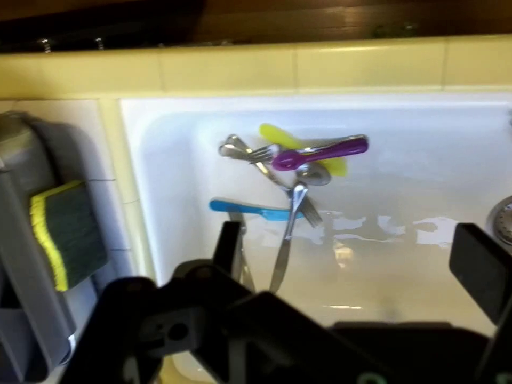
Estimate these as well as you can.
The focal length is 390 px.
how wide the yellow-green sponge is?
About 7.8cm
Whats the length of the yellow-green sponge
About 12.1cm
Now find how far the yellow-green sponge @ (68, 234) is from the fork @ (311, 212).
About 38.2cm
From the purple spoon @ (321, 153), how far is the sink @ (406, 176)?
About 14.3cm
